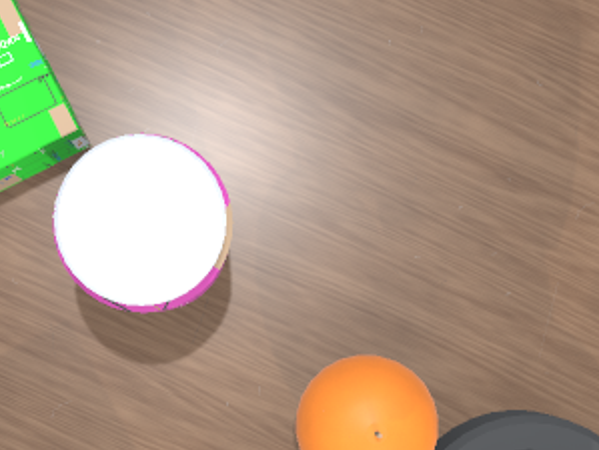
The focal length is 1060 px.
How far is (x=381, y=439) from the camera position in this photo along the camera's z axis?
0.524 metres

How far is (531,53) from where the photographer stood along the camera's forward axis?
61.7 cm

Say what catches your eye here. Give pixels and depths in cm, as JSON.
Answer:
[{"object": "jar", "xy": [143, 223], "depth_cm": 45.0}]

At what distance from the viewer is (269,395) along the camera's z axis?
0.590 metres

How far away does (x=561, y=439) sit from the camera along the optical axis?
1.859ft

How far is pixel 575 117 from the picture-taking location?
2.022ft

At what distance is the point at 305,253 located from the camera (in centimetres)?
59.8
